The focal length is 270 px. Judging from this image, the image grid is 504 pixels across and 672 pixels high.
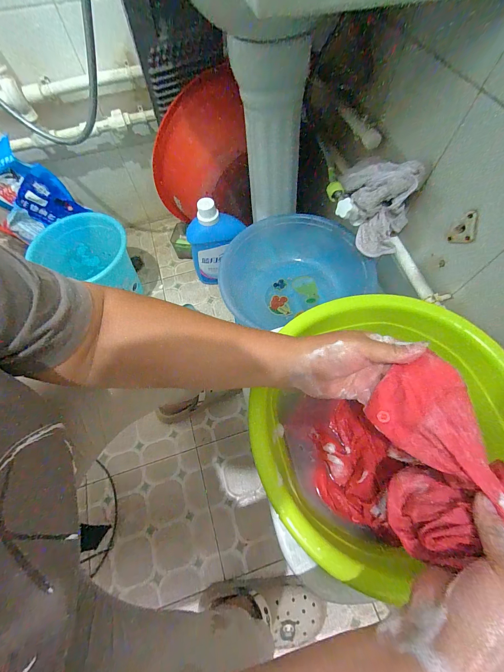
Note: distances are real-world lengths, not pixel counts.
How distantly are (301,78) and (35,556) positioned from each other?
0.758m

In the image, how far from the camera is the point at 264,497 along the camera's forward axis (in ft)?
2.246

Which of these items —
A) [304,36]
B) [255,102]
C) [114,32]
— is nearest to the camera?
[304,36]

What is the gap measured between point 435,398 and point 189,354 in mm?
234

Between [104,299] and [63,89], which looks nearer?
[104,299]

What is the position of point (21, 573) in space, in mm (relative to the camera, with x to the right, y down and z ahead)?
(-168, 173, 198)

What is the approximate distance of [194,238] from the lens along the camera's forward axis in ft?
2.699

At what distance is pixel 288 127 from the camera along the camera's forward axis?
2.036 ft

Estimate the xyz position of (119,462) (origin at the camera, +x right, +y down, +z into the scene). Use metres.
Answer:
(-0.360, 0.343, 0.741)

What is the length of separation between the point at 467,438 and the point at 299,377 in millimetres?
148

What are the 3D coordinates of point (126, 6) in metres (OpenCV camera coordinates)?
(-0.269, -0.704, 0.584)

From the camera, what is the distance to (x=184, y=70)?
630 mm

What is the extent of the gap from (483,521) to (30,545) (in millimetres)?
346

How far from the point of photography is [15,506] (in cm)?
21.3

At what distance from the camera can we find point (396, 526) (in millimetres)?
253

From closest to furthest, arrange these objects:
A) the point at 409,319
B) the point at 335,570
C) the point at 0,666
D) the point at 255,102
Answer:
1. the point at 0,666
2. the point at 335,570
3. the point at 409,319
4. the point at 255,102

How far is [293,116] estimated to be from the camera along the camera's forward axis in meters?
0.593

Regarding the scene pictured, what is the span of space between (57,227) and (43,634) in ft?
3.020

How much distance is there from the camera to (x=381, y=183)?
485 millimetres

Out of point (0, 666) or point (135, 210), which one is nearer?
point (0, 666)

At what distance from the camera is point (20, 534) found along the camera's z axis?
8.21 inches

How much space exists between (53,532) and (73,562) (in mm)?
31

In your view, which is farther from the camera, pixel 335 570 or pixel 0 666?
pixel 335 570
